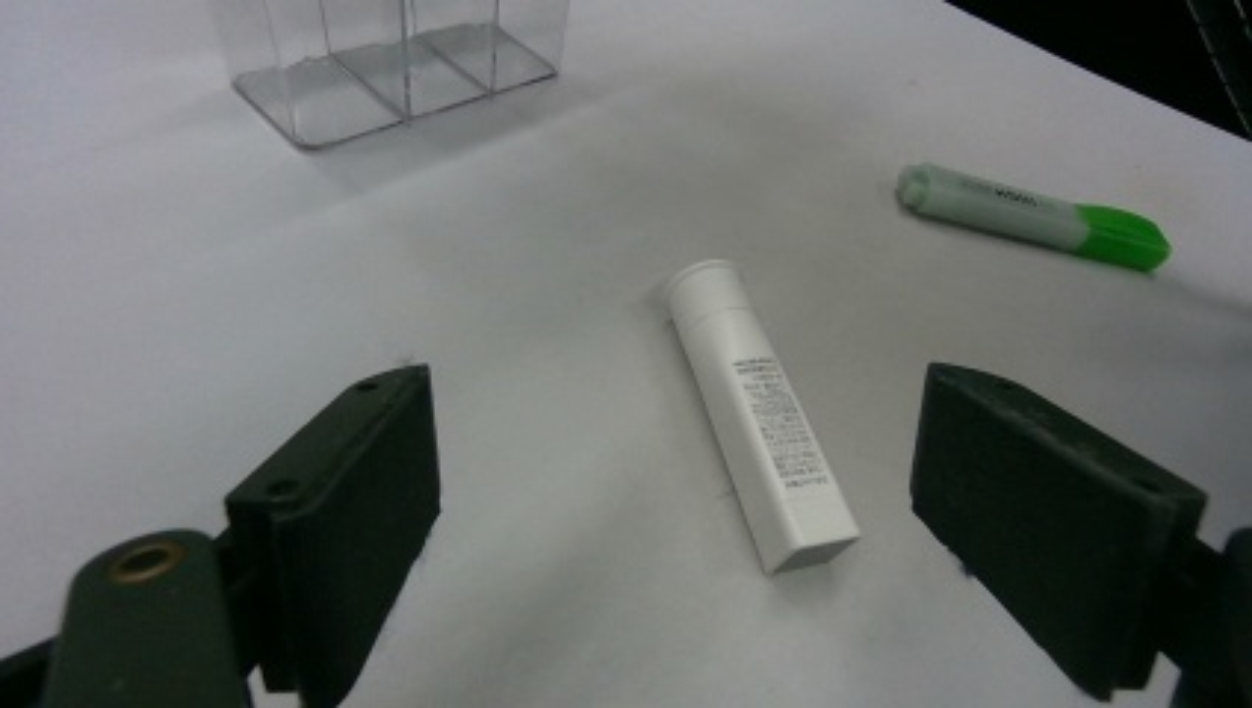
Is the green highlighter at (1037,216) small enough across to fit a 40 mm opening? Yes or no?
Yes

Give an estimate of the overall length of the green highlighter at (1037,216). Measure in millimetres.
Approximately 124 mm

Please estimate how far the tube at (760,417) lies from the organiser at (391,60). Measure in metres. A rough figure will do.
Approximately 0.18 m

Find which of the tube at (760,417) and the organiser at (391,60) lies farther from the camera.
The organiser

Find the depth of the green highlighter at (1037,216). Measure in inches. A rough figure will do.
Approximately 11 in

